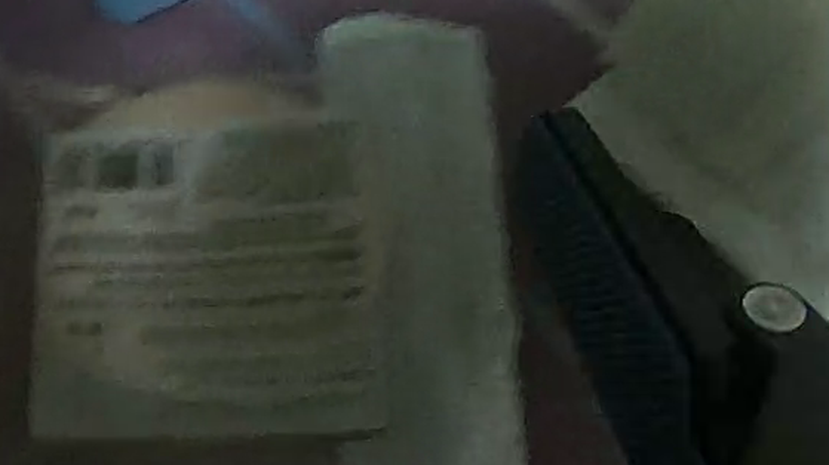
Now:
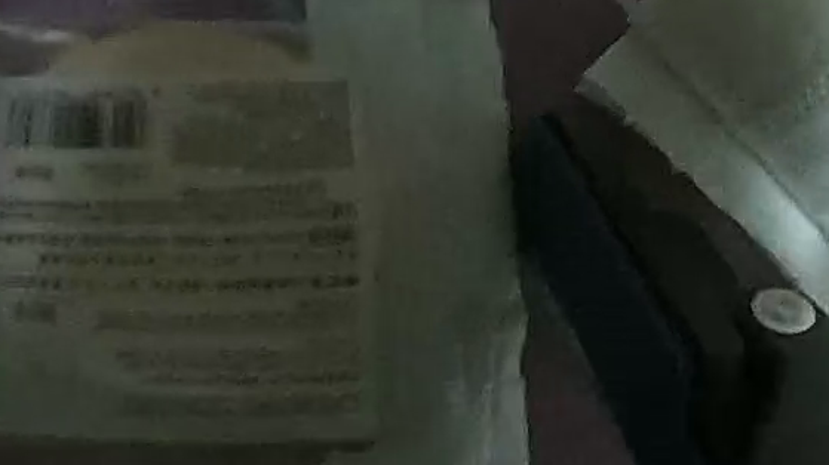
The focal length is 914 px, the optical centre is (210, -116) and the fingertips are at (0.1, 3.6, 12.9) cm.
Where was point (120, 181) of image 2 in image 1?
[157, 216]
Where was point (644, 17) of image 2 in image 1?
[615, 56]
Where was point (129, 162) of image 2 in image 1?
[164, 199]
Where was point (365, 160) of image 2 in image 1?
[369, 189]
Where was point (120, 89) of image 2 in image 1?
[156, 137]
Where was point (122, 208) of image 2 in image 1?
[159, 238]
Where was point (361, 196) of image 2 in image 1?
[365, 220]
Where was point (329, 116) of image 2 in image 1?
[338, 152]
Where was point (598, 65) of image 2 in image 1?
[582, 96]
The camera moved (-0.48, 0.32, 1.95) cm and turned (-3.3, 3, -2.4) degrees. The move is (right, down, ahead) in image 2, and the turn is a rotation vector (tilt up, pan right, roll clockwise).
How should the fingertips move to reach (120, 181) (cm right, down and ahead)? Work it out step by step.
Same point in image 1: (157, 216)
Lens distortion: too large to triangulate
Depth by eye ≈ 11.2 cm
Right of the camera ≈ -1.1 cm
Down from the camera ≈ 3.8 cm
Offset = (right, down, depth) − fingertips = (-1.1, 3.8, 11.2) − (0.1, 3.6, 12.9) = (-1.2, 0.2, -1.7) cm
Between the fingers? yes
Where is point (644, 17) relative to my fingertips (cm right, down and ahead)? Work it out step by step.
Same point in image 1: (615, 56)
Lens distortion: significant, but it mostly cancels in the depth
With the camera's turn undone = (615, 56) rotated by (3.3, -3, 2.4) degrees = (549, 14)
Shift in x = 549 − 644 = -95 px
Pixels from centre = 549 − 210 = 339 px
Depth = (focal length × move right − pixels from centre × move ahead) ÷ shift = (914 × (-0.48) − 339 × 1.95) ÷ (-95) = (-438.72 − 661.05) ÷ (-95) = -1099.77 ÷ (-95) = 11.6 cm
Right of the camera ≈ 6.0 cm
Down from the camera ≈ 1.8 cm
Offset = (right, down, depth) − fingertips = (6.0, 1.8, 11.6) − (0.1, 3.6, 12.9) = (5.9, -1.8, -1.3) cm
Between the fingers? no
